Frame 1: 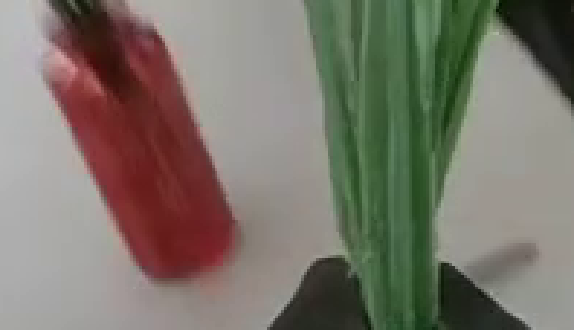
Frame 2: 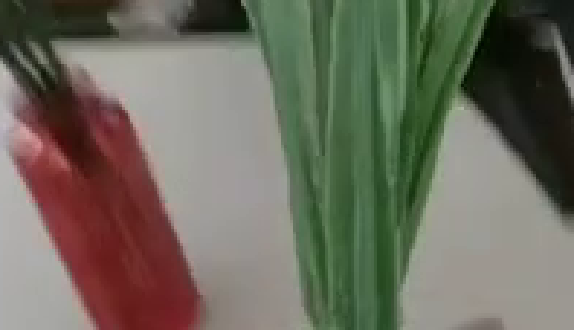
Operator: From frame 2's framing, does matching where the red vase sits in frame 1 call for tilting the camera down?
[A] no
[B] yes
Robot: B
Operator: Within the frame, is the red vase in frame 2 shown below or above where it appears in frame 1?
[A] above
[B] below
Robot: B
